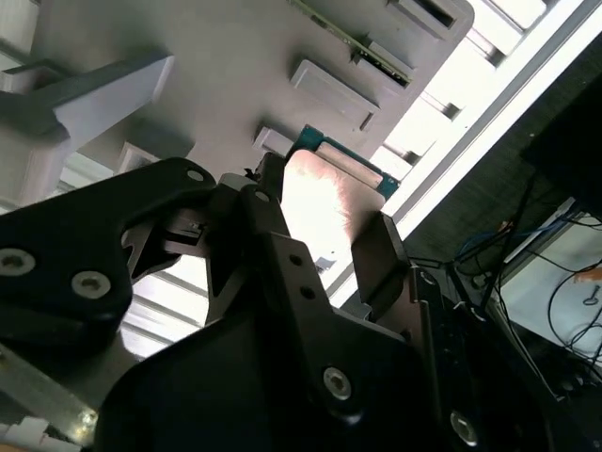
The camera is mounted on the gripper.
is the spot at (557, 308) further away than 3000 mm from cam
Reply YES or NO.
NO
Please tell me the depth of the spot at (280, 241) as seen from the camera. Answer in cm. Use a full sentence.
The spot at (280, 241) is at a depth of 9.1 cm.
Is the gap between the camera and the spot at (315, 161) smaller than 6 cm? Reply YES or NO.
NO
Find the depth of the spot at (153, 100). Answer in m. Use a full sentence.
The estimated depth of the spot at (153, 100) from the camera is 0.240 m.
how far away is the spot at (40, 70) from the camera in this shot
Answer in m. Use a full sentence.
The z-distance from the camera to the spot at (40, 70) is 0.216 m.
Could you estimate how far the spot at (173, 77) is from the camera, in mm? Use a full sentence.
The camera is separated from the spot at (173, 77) by 233 mm.
